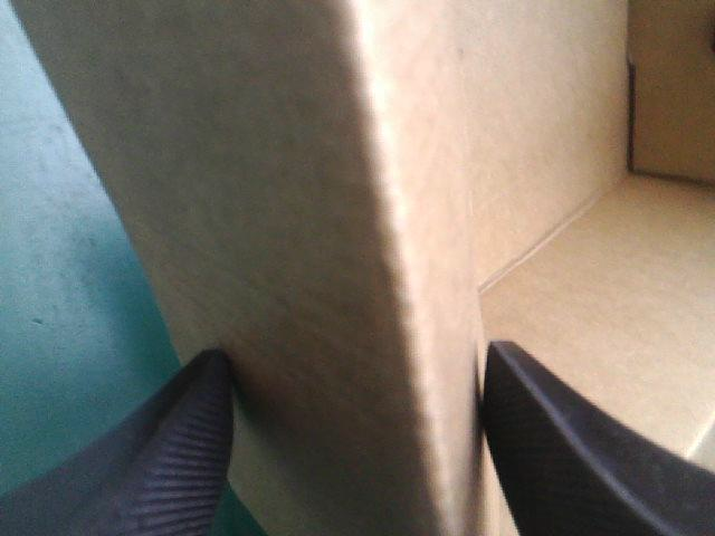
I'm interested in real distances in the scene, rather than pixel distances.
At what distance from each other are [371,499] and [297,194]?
6.4 centimetres

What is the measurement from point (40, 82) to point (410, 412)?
27.9cm

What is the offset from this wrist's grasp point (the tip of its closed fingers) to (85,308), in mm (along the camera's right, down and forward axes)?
(-133, 2, 153)

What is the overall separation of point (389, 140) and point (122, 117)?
0.198 ft

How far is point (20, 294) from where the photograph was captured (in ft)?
0.862

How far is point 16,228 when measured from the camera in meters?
0.267

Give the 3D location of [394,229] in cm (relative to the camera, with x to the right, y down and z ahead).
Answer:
(0.5, -0.1, 7.2)

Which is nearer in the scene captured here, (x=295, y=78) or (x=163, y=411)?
(x=295, y=78)

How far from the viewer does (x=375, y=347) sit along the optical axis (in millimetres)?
82

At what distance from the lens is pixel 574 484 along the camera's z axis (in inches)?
3.02

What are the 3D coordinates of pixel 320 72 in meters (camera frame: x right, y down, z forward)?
(-0.004, -0.020, 0.064)

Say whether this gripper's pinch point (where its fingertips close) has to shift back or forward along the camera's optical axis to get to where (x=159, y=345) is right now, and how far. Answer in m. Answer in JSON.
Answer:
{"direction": "forward", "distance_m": 0.165}

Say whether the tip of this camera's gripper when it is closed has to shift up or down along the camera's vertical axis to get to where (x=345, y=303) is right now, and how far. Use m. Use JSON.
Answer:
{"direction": "up", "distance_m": 0.022}

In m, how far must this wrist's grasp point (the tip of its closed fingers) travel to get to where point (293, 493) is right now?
0.037

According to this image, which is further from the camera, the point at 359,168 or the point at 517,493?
the point at 517,493

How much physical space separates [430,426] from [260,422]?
0.053 metres

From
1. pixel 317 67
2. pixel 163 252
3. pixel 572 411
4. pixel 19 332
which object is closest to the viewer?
pixel 317 67

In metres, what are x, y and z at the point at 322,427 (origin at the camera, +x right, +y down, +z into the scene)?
(-0.006, 0.036, 0.106)

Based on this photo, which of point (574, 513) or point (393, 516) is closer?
point (574, 513)

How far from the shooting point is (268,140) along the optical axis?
0.075 m

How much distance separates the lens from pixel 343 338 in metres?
0.086

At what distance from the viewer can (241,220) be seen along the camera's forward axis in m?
0.090

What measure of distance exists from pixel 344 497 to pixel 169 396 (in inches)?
1.75

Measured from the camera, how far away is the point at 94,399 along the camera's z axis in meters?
0.267

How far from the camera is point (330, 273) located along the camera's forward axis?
80 mm

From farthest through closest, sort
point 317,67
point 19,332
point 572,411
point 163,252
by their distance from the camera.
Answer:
point 19,332, point 163,252, point 572,411, point 317,67
